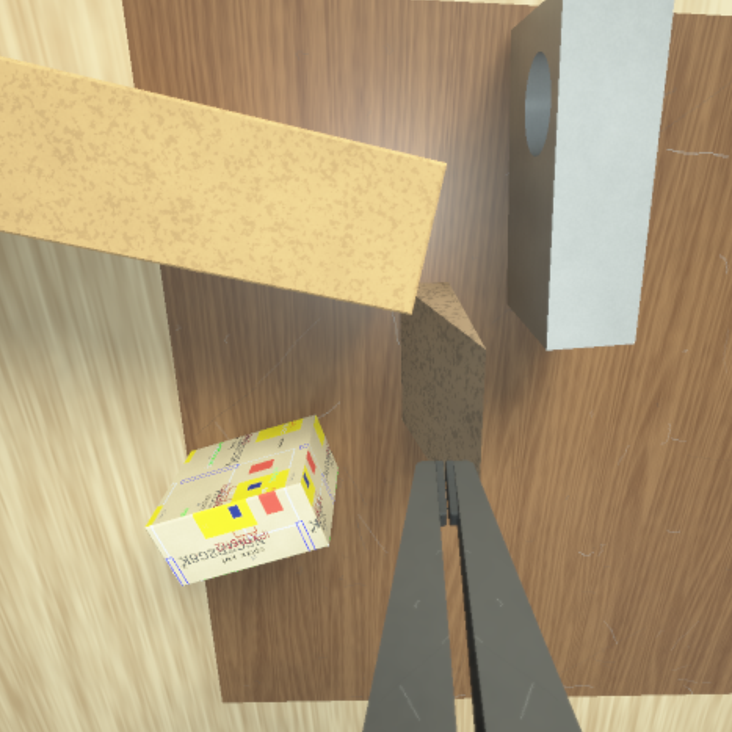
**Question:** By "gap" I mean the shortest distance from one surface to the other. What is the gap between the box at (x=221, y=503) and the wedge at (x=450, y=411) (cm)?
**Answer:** 4

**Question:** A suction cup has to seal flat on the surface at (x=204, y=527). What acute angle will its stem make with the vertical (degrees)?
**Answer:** 0

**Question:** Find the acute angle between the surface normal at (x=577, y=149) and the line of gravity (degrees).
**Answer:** 0

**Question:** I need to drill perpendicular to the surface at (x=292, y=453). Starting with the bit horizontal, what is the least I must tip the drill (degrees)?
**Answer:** 0

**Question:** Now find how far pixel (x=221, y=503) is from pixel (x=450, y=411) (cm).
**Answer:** 10

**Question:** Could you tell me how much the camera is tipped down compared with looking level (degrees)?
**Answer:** 68

